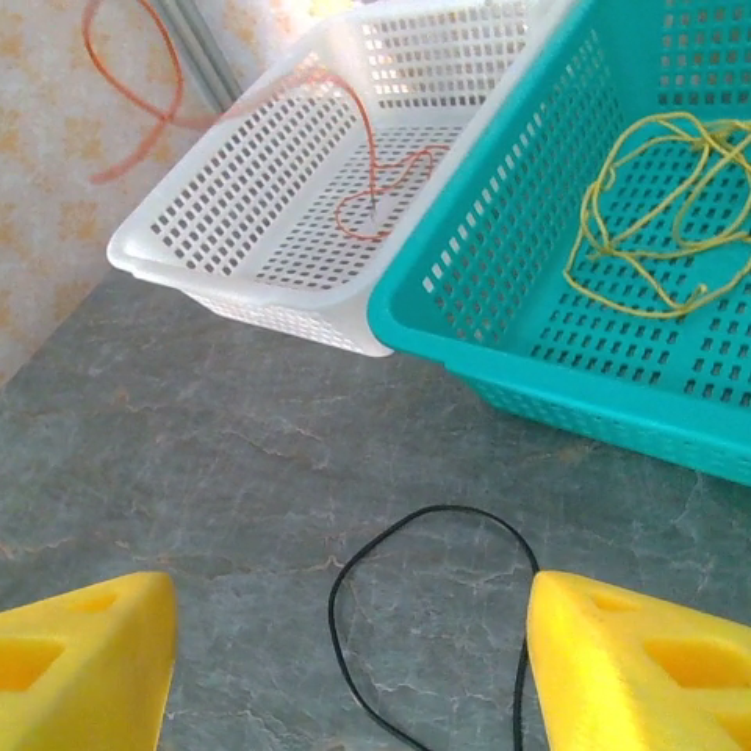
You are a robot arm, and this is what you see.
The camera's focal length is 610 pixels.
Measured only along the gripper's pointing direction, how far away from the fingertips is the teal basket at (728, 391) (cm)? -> 21.9
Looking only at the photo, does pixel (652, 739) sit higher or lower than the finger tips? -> lower
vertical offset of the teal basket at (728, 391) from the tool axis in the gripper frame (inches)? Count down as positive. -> 3.2
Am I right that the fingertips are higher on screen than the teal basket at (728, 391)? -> no
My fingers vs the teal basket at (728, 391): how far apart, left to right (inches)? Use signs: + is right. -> 8.0
